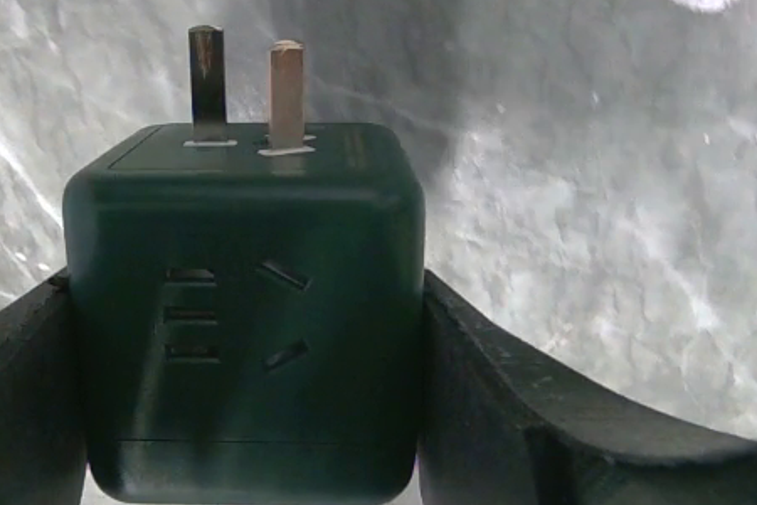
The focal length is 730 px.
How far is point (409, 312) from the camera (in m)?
0.111
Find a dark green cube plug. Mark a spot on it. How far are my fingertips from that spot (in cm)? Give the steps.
Where the fingertips would meet: pixel (261, 277), depth ≈ 14.9 cm
Dark green cube plug: pixel (246, 249), depth ≈ 10.7 cm
Forward = object depth − fingertip depth = 10.7 − 14.9 = -4.2 cm
Right of the fingertips ≈ 0.0 cm
Down from the fingertips ≈ -0.9 cm
Straight-line distance = √(forward² + right² + down²) = √((-4.2)² + 0.0² + (-0.9)²) = 4.3 cm
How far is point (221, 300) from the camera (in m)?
0.109
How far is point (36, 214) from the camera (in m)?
0.238
